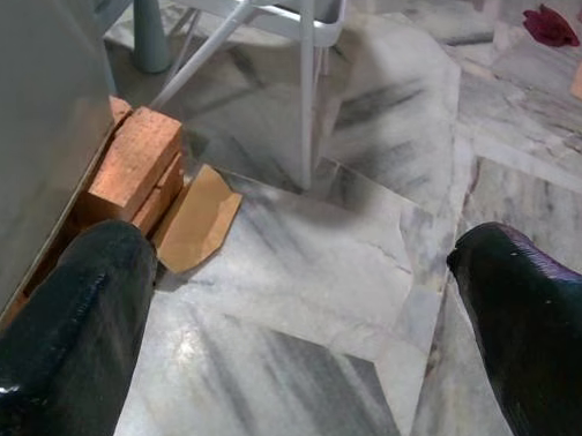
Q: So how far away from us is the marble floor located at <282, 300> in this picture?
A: 91 cm.
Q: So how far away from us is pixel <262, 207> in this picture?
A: 101 cm.
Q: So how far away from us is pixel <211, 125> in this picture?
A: 110 cm.
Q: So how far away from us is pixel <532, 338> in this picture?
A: 8 cm.
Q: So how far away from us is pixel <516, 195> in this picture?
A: 120 cm.
